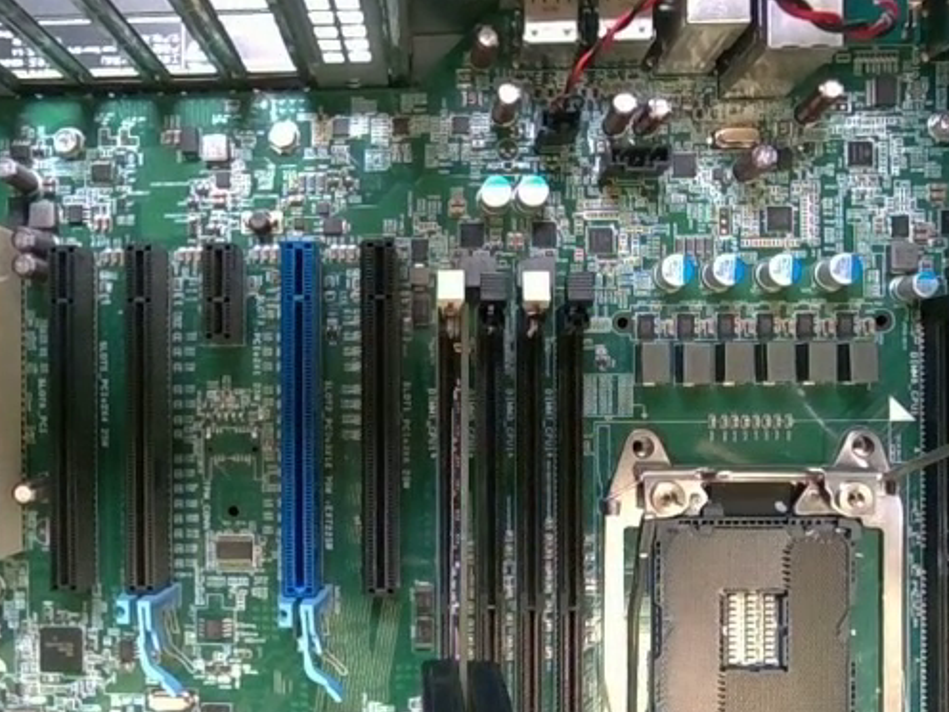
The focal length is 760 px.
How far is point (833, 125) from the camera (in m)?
0.195
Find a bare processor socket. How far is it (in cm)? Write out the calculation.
Position in the image: (750, 619)
Edges: (605, 615), (904, 615)
Size in pixels = 904 - 605 = 299 px
Actual size ≈ 7.7 cm
Depth = focal length × actual size / size in pixels = 760 × 7.7 / 299 = 19.6 cm
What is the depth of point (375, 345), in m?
0.195
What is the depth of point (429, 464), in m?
0.199
